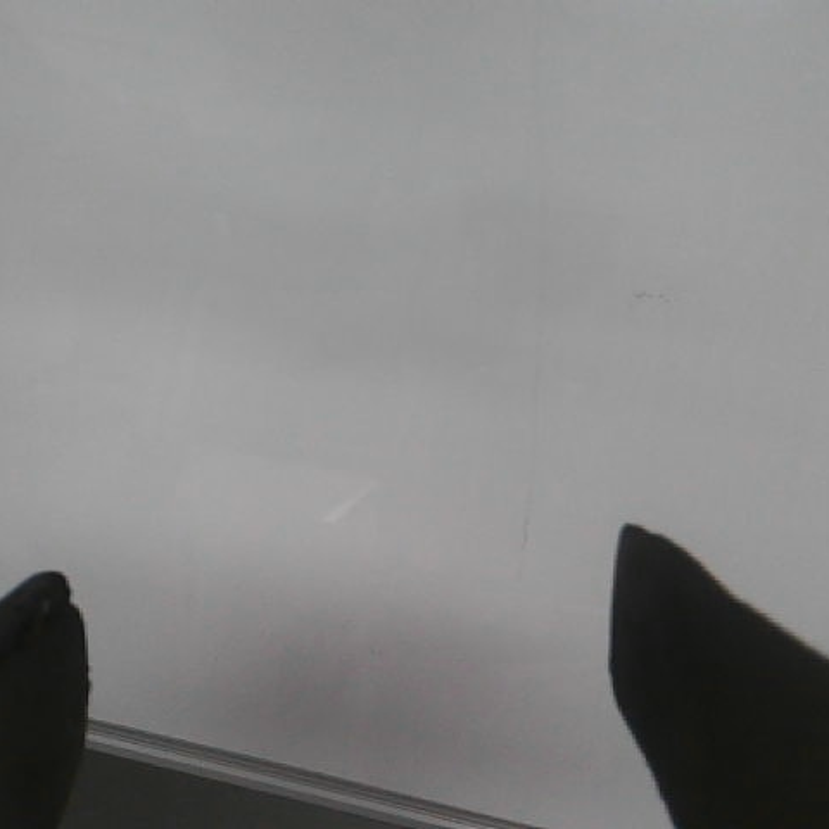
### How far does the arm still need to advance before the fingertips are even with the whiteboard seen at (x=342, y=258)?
Roughly 7.1 in ahead of the tips.

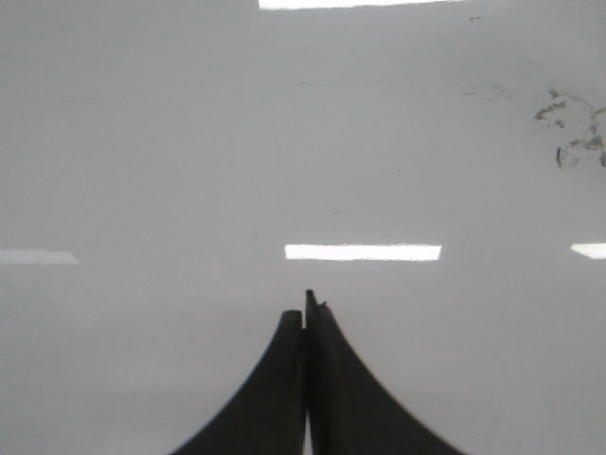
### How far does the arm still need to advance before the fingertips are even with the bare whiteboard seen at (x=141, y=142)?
Roughly 9.7 in ahead of the tips.

